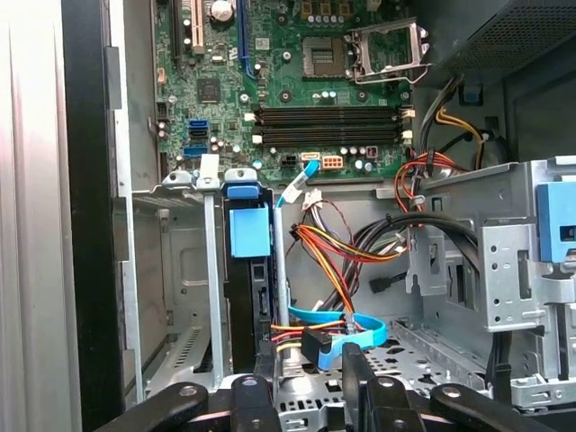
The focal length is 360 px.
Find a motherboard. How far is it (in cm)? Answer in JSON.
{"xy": [256, 89], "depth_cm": 33.8}
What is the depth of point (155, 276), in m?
0.310
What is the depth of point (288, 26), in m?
0.343
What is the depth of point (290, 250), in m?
0.351
